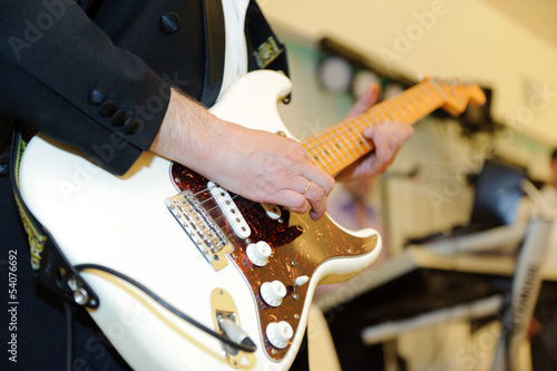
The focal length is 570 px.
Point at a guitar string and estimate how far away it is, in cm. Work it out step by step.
Location: (333, 136)
Opposite edges: (206, 210), (438, 87)
Size in the image = sqrt((438 - 206)^2 + (210 - 87)^2) = 263 px
Real size: about 35.7 cm
Depth = focal length * real size / size in the image = 570 * 35.7 / 263 = 77.4 cm
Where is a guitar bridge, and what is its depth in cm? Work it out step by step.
Location: (201, 227)
Opposite edges: (176, 195), (226, 263)
Size in the image = sqrt((226 - 176)^2 + (263 - 195)^2) = 84 px
Real size: about 8.0 cm
Depth = focal length * real size / size in the image = 570 * 8.0 / 84 = 54.3 cm
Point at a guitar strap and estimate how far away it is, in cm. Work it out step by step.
Location: (46, 245)
Opposite edges: (15, 123), (70, 301)
Size in the image = sqrt((70 - 15)^2 + (301 - 123)^2) = 186 px
Real size: about 15.3 cm
Depth = focal length * real size / size in the image = 570 * 15.3 / 186 = 46.9 cm
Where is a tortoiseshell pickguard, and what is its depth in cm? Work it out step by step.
Location: (286, 250)
Opposite edges: (173, 165), (311, 276)
Size in the image = sqrt((311 - 173)^2 + (276 - 165)^2) = 177 px
Real size: about 18.7 cm
Depth = focal length * real size / size in the image = 570 * 18.7 / 177 = 60.2 cm
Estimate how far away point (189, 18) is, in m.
0.650
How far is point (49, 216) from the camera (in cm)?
47.2
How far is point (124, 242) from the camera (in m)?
0.489
